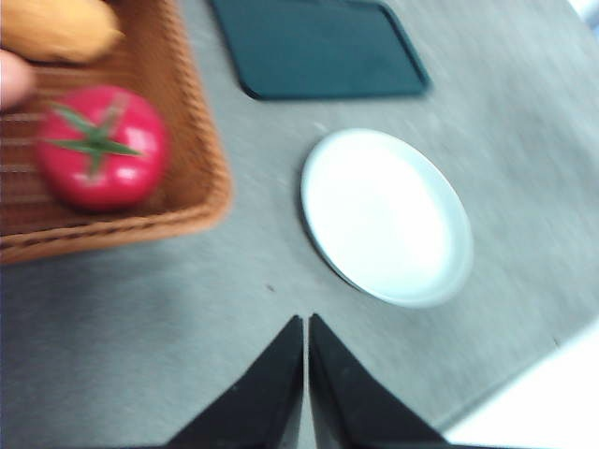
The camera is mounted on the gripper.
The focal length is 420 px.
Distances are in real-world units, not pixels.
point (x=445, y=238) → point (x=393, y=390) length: 16.9 cm
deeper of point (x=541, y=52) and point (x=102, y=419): point (x=541, y=52)
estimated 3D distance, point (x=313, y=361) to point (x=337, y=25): 51.1 cm
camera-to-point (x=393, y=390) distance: 35.0 cm
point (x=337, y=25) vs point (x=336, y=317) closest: point (x=336, y=317)
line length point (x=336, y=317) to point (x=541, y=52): 68.2 cm
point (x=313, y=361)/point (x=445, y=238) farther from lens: point (x=445, y=238)
